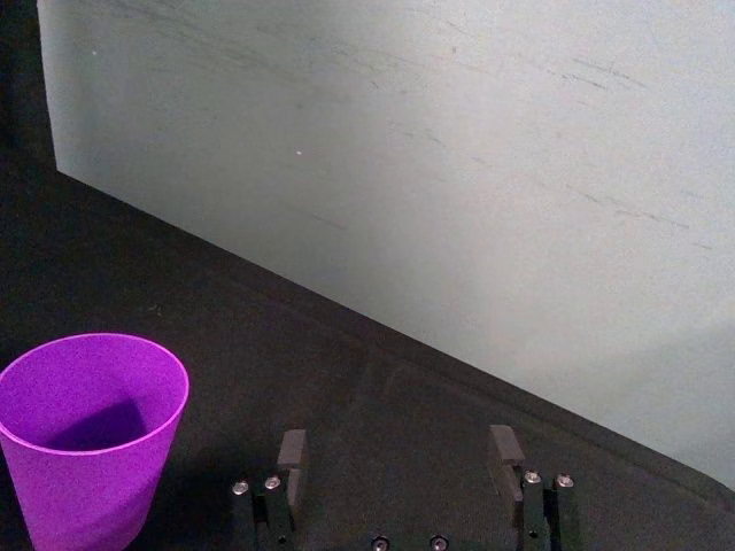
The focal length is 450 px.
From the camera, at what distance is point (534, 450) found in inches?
13.35

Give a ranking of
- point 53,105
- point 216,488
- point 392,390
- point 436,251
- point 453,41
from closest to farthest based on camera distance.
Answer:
point 216,488 < point 392,390 < point 453,41 < point 436,251 < point 53,105

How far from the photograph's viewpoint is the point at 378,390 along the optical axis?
342mm

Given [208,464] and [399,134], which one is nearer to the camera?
[208,464]

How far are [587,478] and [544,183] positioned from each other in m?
0.40

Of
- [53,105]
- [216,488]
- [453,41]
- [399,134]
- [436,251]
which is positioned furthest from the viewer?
[53,105]

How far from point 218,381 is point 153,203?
2.091 ft

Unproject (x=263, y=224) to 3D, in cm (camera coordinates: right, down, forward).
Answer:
(-17.5, -8.8, 76.7)

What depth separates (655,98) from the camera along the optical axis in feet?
1.75

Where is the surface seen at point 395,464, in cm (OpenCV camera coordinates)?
(1.9, 12.1, 28.9)

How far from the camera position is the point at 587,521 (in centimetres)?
30.0

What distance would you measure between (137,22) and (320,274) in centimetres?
49.5

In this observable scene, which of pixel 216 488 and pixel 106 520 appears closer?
pixel 106 520

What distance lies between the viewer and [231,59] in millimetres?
680

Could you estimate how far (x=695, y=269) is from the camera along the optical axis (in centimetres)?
58.6

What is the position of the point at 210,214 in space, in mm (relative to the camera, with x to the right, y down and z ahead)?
(-274, -110, 794)

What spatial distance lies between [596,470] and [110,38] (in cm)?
89.3

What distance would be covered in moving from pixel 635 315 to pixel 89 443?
659 mm

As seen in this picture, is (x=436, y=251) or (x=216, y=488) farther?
(x=436, y=251)

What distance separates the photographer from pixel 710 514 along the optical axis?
337mm

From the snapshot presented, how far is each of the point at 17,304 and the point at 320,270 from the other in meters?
0.48

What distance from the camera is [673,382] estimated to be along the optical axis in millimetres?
649

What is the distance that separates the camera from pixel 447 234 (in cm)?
67.2
